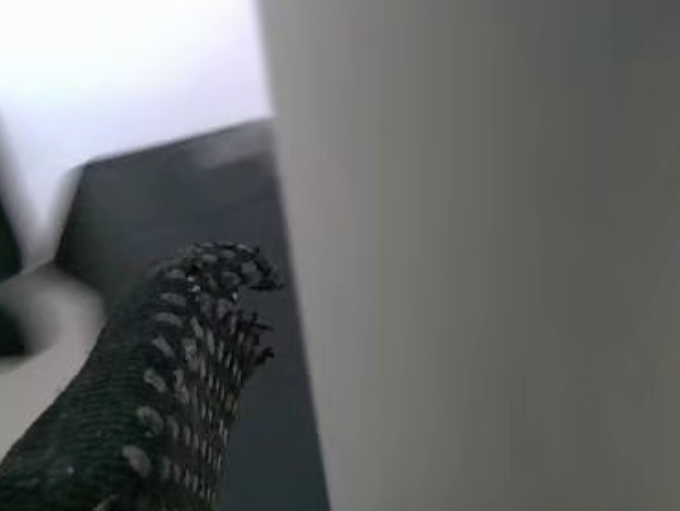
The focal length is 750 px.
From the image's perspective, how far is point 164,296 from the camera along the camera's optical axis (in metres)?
0.075

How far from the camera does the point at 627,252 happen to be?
47 millimetres

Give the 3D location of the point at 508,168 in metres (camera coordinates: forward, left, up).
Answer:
(0.046, -0.011, 0.005)

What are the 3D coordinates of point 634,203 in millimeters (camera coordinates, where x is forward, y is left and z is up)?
(45, -18, 3)

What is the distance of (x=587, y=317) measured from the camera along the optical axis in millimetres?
50

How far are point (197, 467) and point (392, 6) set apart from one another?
0.145 feet

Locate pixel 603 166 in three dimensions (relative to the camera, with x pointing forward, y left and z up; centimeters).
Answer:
(4.4, -1.6, 0.5)

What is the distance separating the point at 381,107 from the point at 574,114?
13 millimetres

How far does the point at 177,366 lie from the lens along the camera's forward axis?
0.069 meters

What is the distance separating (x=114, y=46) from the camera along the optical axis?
822mm

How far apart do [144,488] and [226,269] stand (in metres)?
0.037

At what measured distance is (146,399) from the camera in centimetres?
6.3

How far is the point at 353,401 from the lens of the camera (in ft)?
0.199

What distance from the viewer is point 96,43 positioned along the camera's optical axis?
825mm

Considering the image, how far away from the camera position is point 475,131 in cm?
4.6

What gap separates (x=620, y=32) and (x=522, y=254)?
15 millimetres

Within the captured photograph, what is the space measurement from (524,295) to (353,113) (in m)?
0.017
